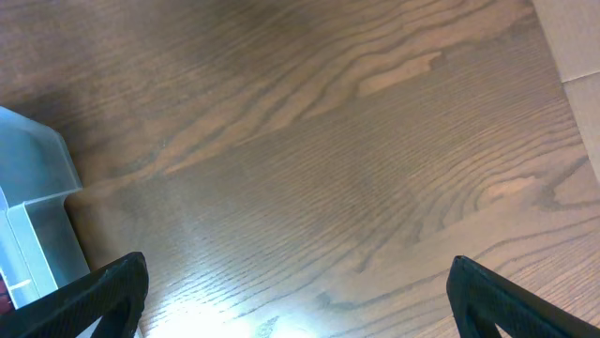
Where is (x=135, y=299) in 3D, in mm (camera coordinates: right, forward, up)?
(-48, 89, -39)

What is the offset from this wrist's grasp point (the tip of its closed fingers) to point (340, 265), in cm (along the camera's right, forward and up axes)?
(4.8, 24.0, -7.2)

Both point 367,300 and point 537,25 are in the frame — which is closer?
point 367,300

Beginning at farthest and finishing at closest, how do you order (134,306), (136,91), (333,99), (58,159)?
(333,99), (136,91), (58,159), (134,306)

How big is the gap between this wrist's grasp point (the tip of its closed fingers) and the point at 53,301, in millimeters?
60

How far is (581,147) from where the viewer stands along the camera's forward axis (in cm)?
40.4

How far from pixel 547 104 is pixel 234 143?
404 mm

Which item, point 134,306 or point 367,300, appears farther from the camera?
point 367,300

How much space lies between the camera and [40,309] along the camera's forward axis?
0.060 metres

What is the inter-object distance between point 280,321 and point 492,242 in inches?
10.80

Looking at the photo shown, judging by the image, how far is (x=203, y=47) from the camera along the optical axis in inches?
12.24

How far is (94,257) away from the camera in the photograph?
287mm

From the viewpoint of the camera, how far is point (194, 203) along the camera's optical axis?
30.6 cm

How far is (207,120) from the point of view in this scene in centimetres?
31.0

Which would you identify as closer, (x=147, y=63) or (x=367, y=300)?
(x=147, y=63)

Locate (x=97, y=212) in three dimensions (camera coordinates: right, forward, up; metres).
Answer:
(-0.191, 0.288, -0.043)

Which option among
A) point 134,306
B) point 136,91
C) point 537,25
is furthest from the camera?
point 537,25

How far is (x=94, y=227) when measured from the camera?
287 millimetres

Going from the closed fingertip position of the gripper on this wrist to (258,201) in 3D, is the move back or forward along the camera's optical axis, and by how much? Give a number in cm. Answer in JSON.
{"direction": "forward", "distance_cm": 22.4}

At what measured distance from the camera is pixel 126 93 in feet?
0.970

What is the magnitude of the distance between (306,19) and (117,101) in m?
0.213

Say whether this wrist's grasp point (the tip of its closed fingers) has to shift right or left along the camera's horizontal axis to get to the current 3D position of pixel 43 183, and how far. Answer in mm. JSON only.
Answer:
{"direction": "left", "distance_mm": 188}

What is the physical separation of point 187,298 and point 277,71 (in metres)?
0.250

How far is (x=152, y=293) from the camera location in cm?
29.6

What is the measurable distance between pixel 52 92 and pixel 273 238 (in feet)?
0.833

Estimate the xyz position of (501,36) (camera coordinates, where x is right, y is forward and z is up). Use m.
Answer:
(0.259, 0.383, 0.167)

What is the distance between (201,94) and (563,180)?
468 mm
